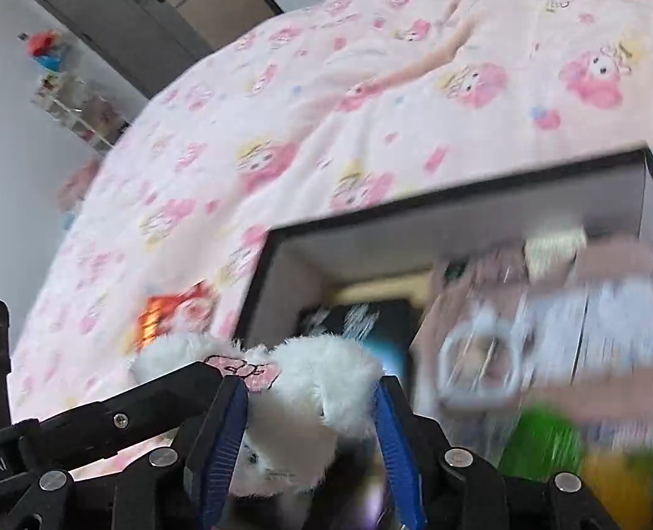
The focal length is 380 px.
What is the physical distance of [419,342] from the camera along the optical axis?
235 millimetres

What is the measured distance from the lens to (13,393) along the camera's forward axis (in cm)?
68.2

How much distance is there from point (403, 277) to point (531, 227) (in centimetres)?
10.3

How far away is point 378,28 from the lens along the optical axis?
1.940 ft

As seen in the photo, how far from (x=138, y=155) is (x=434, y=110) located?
85.9cm

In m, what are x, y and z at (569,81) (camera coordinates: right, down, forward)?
(0.223, -0.171, 0.270)

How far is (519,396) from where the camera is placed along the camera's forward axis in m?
0.17

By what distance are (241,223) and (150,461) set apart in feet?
1.37

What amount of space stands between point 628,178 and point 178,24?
8.862 feet

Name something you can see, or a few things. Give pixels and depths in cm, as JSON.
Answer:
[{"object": "green packet", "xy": [541, 434], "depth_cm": 15.3}]

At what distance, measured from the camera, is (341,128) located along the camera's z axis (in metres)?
0.48

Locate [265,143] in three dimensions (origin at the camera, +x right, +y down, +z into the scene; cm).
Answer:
(-8.4, -17.0, 51.3)

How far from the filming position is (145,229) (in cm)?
63.7

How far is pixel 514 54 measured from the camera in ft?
1.14

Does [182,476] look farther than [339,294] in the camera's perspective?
No

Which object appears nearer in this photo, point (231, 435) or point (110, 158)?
point (231, 435)

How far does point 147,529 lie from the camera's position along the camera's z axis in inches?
2.04

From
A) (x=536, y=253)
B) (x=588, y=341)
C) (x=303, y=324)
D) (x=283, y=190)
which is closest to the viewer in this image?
(x=588, y=341)
